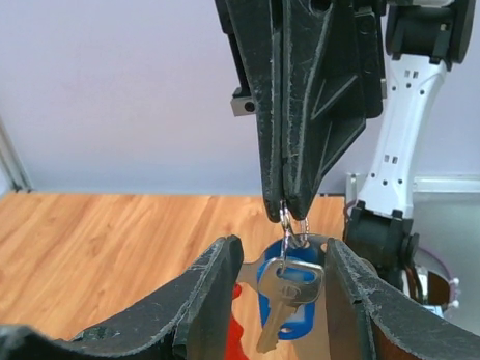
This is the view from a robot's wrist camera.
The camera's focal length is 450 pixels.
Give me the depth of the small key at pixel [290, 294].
15.8 cm.

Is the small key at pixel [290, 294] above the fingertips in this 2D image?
No.

